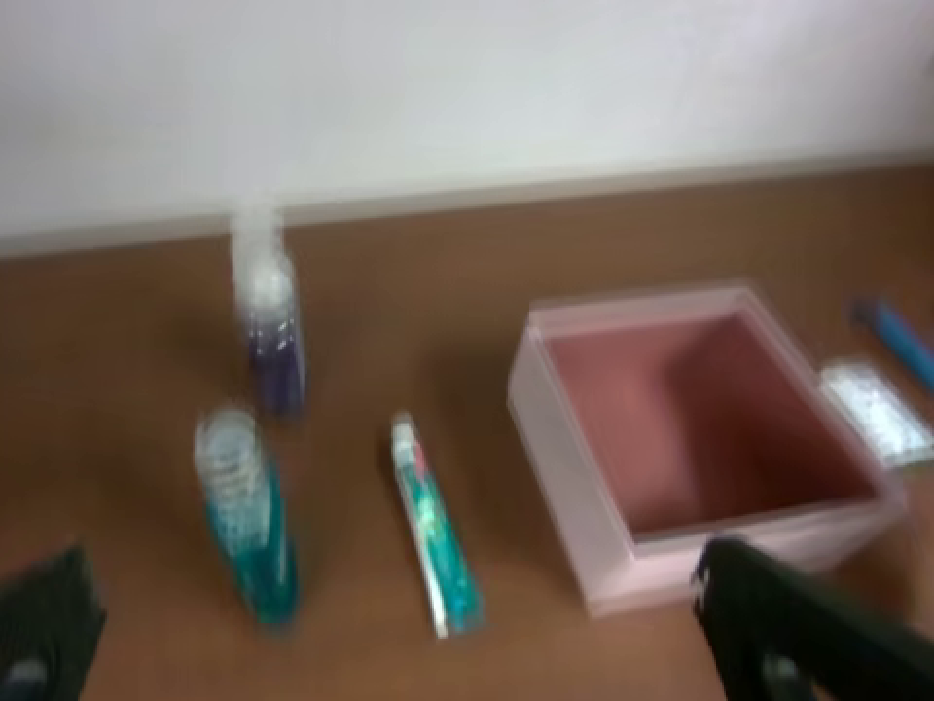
<question>Hauling the toothpaste tube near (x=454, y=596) over to the bottle near (x=269, y=310), which side of the toothpaste tube is the leading side, left or right?</question>
<answer>left</answer>
<question>In a Ken Burns effect going from the bottle near (x=269, y=310) to the toothpaste tube, does the view drift left or right?</question>
<answer>right</answer>
<question>After turning the picture upside down, would the bottle near (x=269, y=310) end up nearer the bottom edge than the toothpaste tube?</question>
<answer>yes</answer>
